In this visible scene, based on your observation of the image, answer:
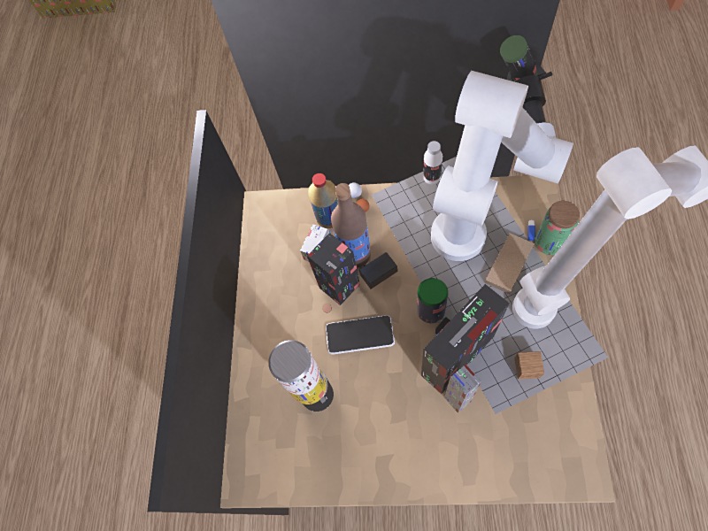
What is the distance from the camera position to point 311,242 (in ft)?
4.491

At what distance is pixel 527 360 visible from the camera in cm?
121.4

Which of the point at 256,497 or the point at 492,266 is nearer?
the point at 256,497

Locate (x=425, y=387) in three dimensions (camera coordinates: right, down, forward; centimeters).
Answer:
(15.7, 26.9, 125.9)

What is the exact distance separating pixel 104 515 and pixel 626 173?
1920 mm

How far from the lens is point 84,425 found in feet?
6.738

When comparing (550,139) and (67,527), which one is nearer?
(550,139)

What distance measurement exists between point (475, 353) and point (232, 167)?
2.396 ft

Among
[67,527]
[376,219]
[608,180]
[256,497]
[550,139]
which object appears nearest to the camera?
[608,180]

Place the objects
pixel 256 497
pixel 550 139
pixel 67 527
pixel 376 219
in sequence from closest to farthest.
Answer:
pixel 256 497
pixel 550 139
pixel 376 219
pixel 67 527

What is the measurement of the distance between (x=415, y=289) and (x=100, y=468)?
1374 mm

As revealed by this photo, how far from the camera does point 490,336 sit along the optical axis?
1235 mm

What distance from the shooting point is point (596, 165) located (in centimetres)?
230.0

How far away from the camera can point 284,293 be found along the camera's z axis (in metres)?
1.380

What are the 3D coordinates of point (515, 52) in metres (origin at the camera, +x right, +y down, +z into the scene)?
(0.388, -0.511, 1.367)

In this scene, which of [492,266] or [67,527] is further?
[67,527]

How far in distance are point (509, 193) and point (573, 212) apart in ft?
0.749

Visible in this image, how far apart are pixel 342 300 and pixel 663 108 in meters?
1.836

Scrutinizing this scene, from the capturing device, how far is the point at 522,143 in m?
1.191

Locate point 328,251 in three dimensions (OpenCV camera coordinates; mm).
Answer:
(-53, -29, 1204)

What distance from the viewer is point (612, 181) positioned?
2.763 ft

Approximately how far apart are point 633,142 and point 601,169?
5.572ft

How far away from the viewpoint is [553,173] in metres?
1.327
